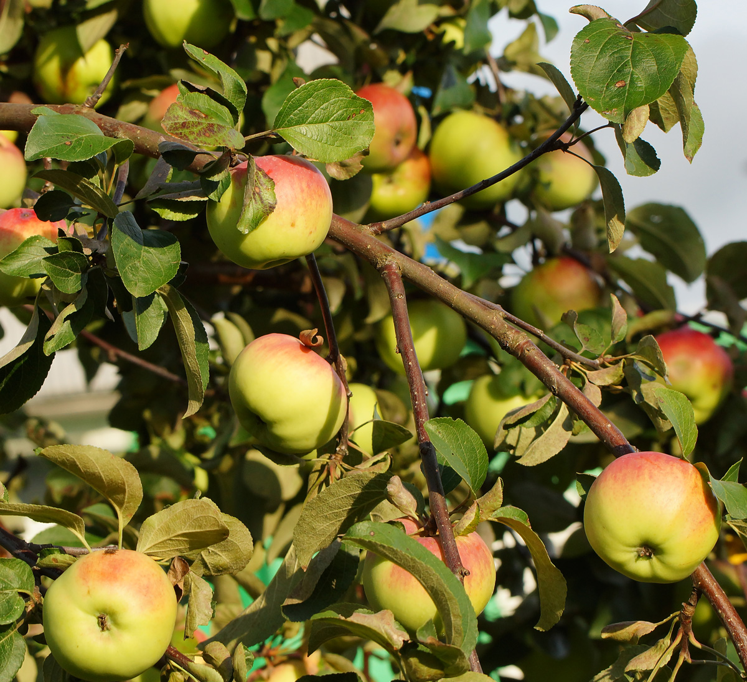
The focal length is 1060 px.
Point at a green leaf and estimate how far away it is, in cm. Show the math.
Location: (188, 345)
Edges: (173, 287), (198, 409)
Span in pixels = √((198 - 173)² + (409 - 287)²) = 125 px
Real span ≈ 6.9 cm
Distance from the camera = focal length × real span / span in pixels = 1060 × 6.9 / 125 = 58.5 cm
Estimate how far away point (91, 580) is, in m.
0.54
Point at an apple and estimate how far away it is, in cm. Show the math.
Location: (652, 516)
Edges: (591, 488), (712, 546)
Span in pixels = √((712 - 591)² + (546 - 488)²) = 134 px
Real span ≈ 7.1 cm
Distance from the camera = focal length × real span / span in pixels = 1060 × 7.1 / 134 = 56.2 cm
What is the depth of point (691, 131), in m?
0.61
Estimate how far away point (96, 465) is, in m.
0.58
